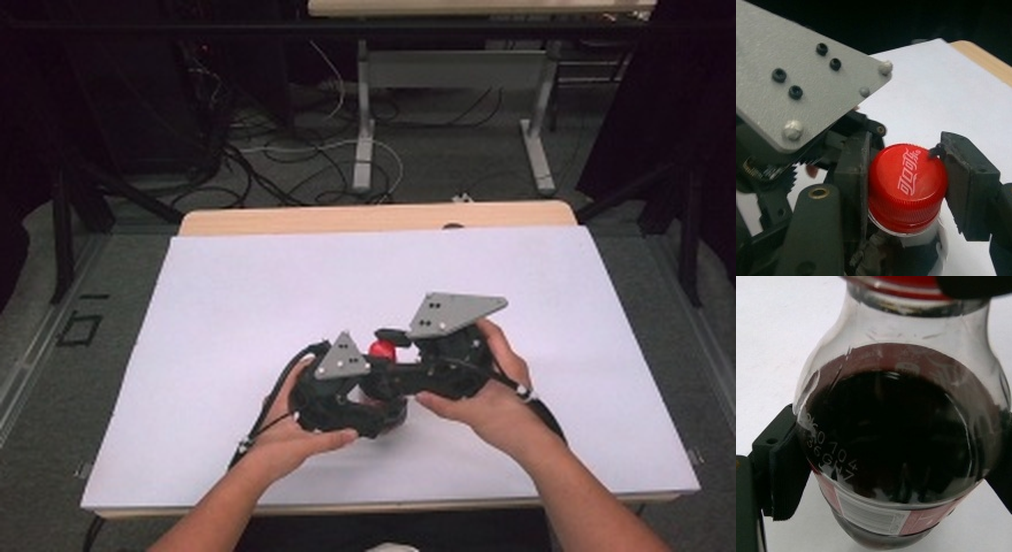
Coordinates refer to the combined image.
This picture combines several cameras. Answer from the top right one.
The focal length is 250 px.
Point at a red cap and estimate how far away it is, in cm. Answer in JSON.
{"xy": [906, 185], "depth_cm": 10.2}
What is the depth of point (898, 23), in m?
1.297
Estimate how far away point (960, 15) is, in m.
1.429
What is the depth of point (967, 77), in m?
0.486
